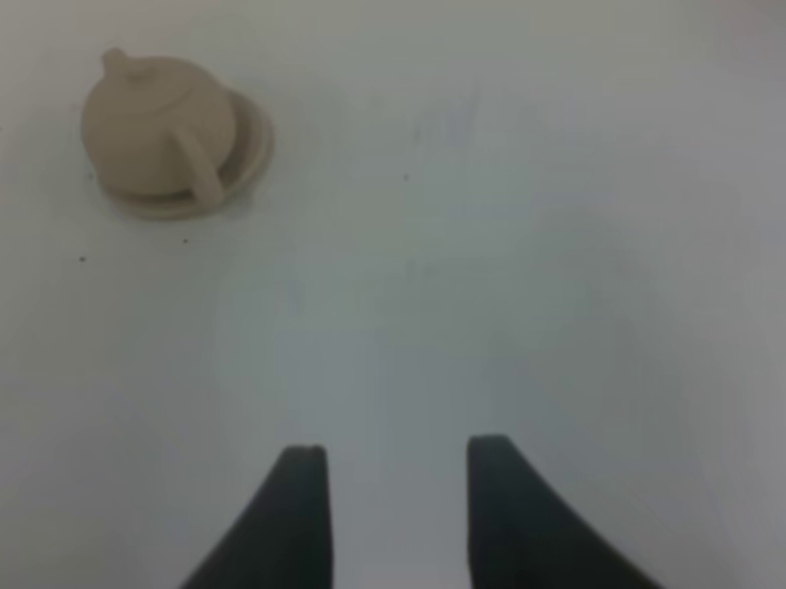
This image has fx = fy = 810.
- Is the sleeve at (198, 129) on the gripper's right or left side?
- no sleeve visible
- How much more must the gripper move forward for its fingers to be level with the teapot, in centimeters?
- 34.9 centimetres
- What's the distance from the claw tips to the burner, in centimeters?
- not visible
